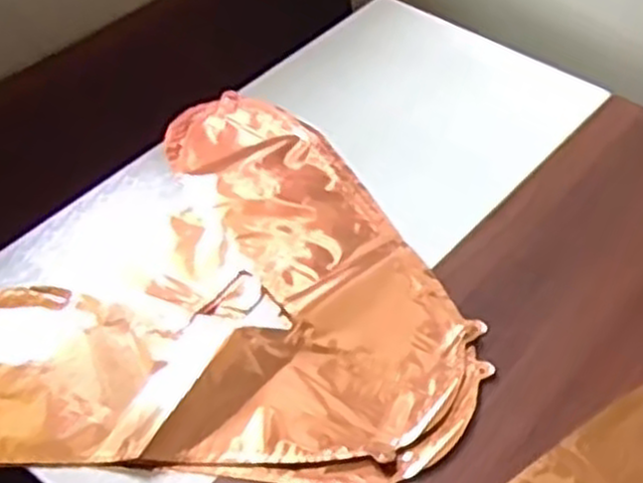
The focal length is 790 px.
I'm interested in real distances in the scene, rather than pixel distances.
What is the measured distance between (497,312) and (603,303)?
0.082 meters

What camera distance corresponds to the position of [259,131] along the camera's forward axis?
743 millimetres

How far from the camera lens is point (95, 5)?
1.016 metres

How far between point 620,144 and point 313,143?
0.897 ft

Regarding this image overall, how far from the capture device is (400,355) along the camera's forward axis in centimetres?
55.6

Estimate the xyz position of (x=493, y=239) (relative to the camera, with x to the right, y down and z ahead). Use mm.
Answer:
(139, -2, 631)

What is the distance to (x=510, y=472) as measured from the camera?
0.489 m

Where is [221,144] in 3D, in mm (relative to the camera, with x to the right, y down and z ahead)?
(-84, -82, 730)

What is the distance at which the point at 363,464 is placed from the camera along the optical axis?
498 mm

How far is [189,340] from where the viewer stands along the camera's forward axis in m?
0.585

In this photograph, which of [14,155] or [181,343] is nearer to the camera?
[181,343]

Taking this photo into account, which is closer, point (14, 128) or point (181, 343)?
point (181, 343)

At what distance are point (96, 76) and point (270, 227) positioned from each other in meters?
0.396

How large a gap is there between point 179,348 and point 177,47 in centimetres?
57.9

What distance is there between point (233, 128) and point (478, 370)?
1.088 ft

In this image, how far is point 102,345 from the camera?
1.927 feet

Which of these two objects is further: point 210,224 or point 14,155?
point 14,155

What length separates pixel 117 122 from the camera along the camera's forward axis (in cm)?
100.0

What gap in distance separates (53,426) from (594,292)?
15.73 inches

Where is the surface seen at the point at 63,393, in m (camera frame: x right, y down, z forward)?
(-0.172, 0.105, 0.565)

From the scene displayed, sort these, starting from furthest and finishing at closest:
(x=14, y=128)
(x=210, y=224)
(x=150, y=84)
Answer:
(x=150, y=84) > (x=14, y=128) > (x=210, y=224)

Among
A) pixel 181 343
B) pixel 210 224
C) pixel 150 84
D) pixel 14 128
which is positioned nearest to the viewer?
pixel 181 343

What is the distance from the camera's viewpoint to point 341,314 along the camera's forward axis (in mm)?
591
